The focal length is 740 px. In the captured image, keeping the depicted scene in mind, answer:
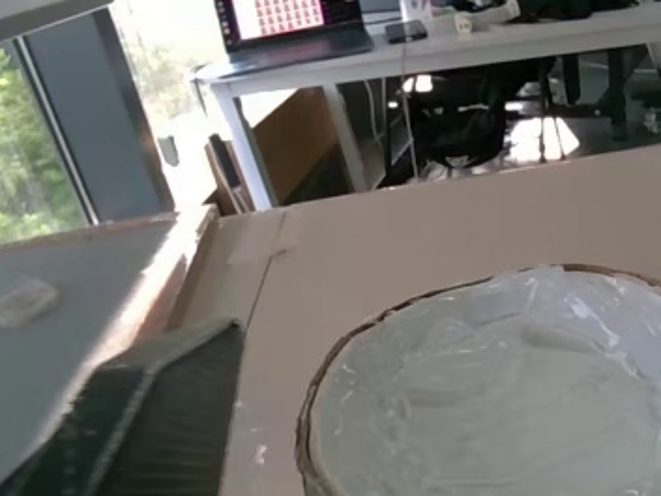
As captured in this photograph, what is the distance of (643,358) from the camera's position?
3.44 inches

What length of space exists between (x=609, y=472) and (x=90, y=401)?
2.05 inches

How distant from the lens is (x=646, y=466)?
7.0cm

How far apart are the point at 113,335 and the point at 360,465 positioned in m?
0.421

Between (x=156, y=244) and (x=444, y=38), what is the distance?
0.970 meters

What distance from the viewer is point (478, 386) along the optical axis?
0.092 meters

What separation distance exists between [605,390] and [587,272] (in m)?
0.025

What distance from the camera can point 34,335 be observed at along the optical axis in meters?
0.506

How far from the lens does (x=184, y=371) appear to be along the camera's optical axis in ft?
0.278

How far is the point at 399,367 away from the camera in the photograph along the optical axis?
3.85 inches

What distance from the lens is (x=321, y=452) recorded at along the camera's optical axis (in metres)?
0.085

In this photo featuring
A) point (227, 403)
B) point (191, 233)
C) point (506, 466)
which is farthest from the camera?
point (191, 233)

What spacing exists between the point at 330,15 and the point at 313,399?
154.5 centimetres

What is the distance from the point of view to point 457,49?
135.6 centimetres

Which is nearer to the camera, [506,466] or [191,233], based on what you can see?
[506,466]

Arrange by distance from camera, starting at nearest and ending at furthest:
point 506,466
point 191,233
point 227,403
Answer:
1. point 506,466
2. point 227,403
3. point 191,233

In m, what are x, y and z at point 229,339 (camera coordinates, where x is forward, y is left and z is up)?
(0.103, 0.014, -0.013)

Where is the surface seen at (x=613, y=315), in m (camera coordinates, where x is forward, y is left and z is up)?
(0.096, -0.038, -0.009)

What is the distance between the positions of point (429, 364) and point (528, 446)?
21 millimetres

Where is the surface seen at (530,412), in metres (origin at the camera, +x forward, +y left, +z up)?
(0.085, -0.024, -0.020)

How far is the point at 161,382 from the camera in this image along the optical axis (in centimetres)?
7.8
